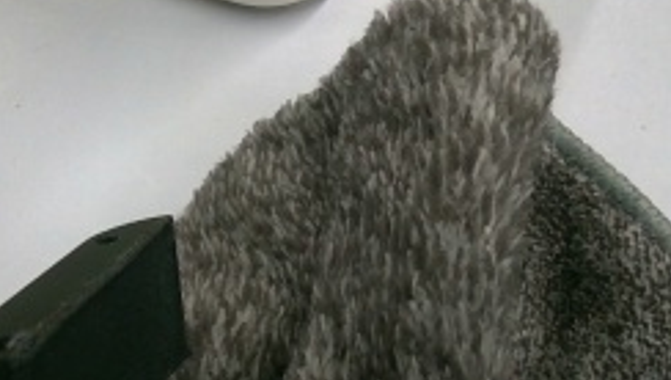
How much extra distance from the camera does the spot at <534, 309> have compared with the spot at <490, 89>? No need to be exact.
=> Approximately 4 cm
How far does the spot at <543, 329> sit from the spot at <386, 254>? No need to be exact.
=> Approximately 6 cm
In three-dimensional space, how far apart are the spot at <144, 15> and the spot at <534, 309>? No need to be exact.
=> Approximately 17 cm
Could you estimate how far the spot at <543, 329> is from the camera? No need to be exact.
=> Approximately 13 cm
